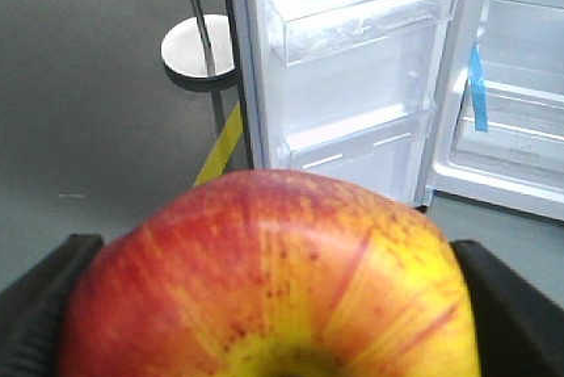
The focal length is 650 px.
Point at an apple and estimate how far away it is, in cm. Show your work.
Location: (272, 315)
Opposite edges: (68, 314), (471, 314)
Apparent span = 471 - 68 = 403 px
Actual span ≈ 5.8 cm
Distance = focal length × actual span / apparent span = 650 × 5.8 / 403 = 9.4 cm
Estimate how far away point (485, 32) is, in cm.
160.7
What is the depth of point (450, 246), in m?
0.11
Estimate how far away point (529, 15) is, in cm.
152.8
